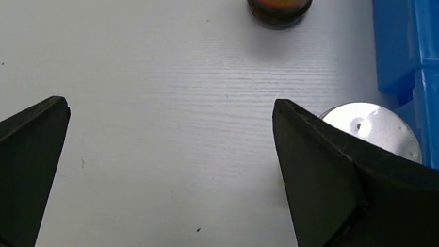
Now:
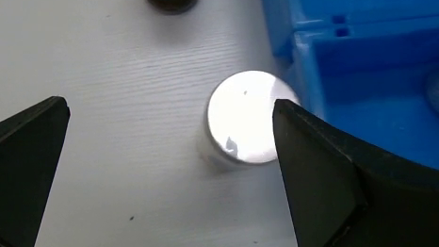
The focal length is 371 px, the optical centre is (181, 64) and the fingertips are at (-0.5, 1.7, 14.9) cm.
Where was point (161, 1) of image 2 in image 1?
[267, 14]
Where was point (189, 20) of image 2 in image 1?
[291, 38]
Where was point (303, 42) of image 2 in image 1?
[429, 82]
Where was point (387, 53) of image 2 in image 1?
out of view
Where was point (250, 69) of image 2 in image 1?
[361, 100]
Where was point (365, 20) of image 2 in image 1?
out of view
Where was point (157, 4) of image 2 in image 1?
[261, 16]
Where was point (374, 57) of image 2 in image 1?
out of view
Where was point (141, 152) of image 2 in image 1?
[218, 164]
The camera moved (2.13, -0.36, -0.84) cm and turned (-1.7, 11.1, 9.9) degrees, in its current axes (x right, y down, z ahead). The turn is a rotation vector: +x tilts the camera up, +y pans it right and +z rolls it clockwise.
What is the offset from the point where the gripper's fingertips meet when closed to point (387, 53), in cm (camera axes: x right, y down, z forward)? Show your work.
Same point in image 1: out of view, so can't triangulate
Estimated depth ≈ 32.4 cm
Right of the camera ≈ 18.2 cm
Down from the camera ≈ -1.0 cm
From the fingertips = (right, down, depth) − fingertips = (18.2, -1.0, 32.4) − (-0.5, 1.7, 14.9) = (18.7, -2.7, 17.5) cm
Between the fingers? no
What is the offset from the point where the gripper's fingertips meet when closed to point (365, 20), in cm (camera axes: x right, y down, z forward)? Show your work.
Same point in image 1: out of view, so can't triangulate
Estimated depth ≈ 27.9 cm
Right of the camera ≈ 14.0 cm
Down from the camera ≈ -3.4 cm
From the fingertips = (right, down, depth) − fingertips = (14.0, -3.4, 27.9) − (-0.5, 1.7, 14.9) = (14.5, -5.1, 13.0) cm
Between the fingers? no
